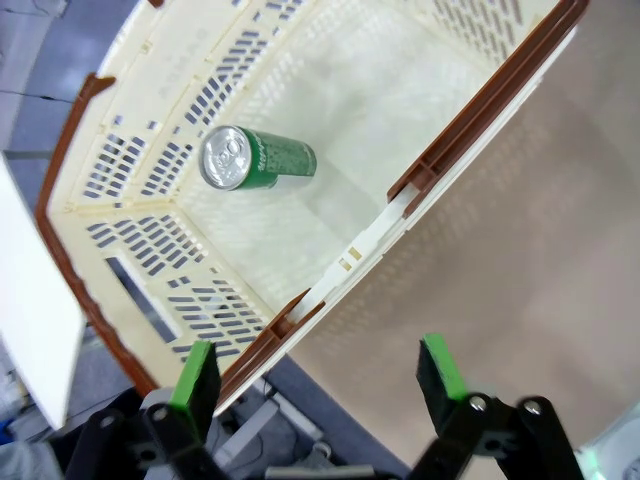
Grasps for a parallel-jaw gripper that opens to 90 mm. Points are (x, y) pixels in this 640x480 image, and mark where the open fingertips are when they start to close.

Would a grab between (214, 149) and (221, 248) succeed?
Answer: No

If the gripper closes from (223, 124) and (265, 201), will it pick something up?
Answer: Yes

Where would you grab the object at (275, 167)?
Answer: [[241, 202], [252, 118]]

